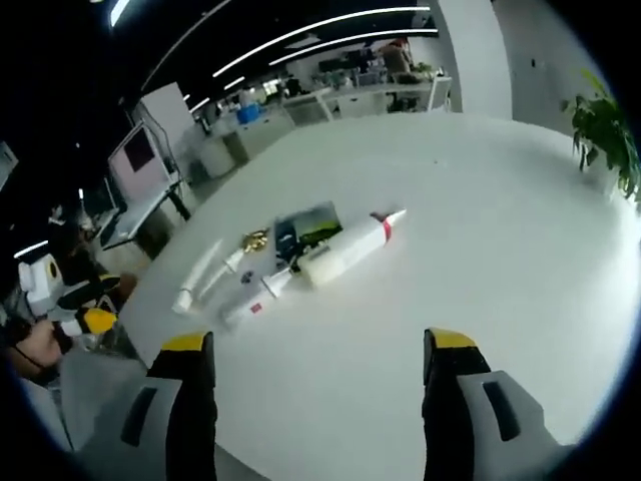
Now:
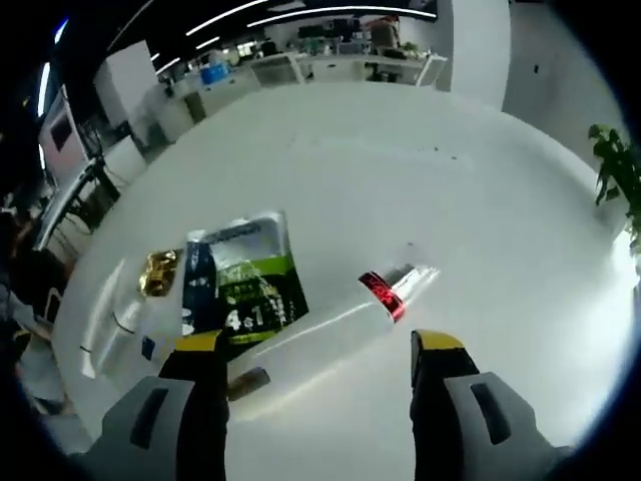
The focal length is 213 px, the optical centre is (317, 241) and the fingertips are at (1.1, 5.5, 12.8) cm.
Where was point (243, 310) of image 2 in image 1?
[313, 244]
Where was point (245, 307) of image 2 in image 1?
[315, 242]
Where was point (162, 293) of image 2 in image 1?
[259, 248]
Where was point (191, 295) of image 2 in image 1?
[281, 244]
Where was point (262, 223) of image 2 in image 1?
[319, 209]
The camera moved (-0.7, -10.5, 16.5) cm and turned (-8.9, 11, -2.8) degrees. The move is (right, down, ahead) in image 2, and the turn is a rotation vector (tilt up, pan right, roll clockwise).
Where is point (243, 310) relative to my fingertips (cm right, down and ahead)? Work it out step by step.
In image 1: (313, 244)
Lens distortion: small
Corrected for the turn = (313, 244) rotated by (8.9, -11, 2.8) degrees = (272, 209)
Shift in y = 209 - 310 = -101 px
Pixels from centre = 209 - 241 = -32 px
Depth = (focal length * move down - pixels from centre * move ahead) / shift = (213 * (-10.5) - (-32) * 16.5) / (-101) = (-2236.5 - (-528)) / (-101) = -1708.5 / (-101) = 16.9 cm
Right of the camera ~ -6.3 cm
Down from the camera ~ 6.0 cm
Offset = (right, down, depth) - fingertips = (-6.3, 6.0, 16.9) - (1.1, 5.5, 12.8) = (-7.4, 0.5, 4.1) cm
Would the fingertips close on that exact spot? no
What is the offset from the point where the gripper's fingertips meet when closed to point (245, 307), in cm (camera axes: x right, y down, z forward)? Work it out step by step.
In image 1: (315, 242)
Lens distortion: small
Corrected for the turn = (315, 242) rotated by (8.9, -11, 2.8) degrees = (274, 207)
Shift in y = 207 - 307 = -100 px
Pixels from centre = 207 - 241 = -34 px
Depth = (focal length * move down - pixels from centre * move ahead) / shift = (213 * (-10.5) - (-34) * 16.5) / (-100) = (-2236.5 - (-561)) / (-100) = -1675.5 / (-100) = 16.8 cm
Right of the camera ~ -6.1 cm
Down from the camera ~ 5.6 cm
Offset = (right, down, depth) - fingertips = (-6.1, 5.6, 16.8) - (1.1, 5.5, 12.8) = (-7.2, 0.1, 4.0) cm
Would the fingertips close on that exact spot? no
